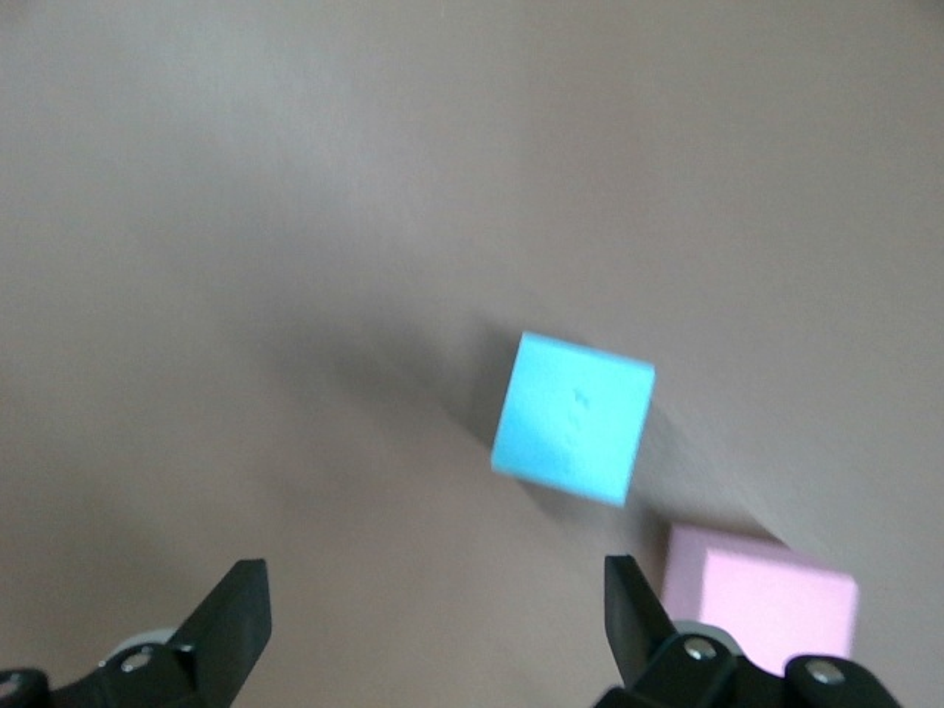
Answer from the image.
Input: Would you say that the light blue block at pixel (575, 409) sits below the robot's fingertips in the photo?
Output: No.
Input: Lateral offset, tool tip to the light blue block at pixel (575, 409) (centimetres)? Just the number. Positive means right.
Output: +5
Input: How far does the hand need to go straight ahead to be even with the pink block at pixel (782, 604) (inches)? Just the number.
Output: 2
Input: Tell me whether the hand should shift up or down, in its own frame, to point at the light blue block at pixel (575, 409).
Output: up
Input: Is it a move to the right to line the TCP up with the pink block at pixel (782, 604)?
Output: Yes.
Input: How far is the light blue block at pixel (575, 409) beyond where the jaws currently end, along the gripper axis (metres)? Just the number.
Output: 0.08
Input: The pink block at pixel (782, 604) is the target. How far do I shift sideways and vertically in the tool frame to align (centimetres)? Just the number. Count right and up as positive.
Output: [+14, -5]
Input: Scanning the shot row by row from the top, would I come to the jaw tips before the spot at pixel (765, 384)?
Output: No.
